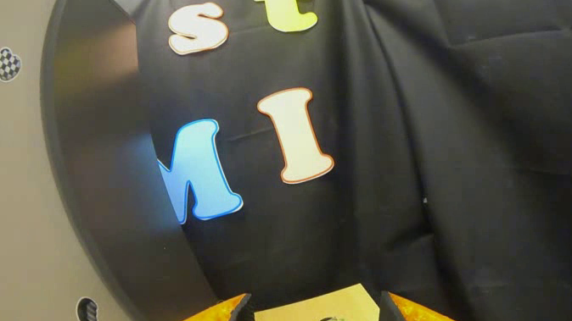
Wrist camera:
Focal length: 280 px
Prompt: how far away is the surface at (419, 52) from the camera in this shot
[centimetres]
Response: 65.6 cm

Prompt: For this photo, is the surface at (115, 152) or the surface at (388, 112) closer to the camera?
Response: the surface at (115, 152)

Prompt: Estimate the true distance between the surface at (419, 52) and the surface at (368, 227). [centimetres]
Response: 62.7 cm

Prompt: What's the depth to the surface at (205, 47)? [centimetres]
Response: 77.2 cm

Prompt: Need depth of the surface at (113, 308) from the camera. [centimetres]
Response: 23.2 cm

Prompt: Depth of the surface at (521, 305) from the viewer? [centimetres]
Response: 39.2 cm

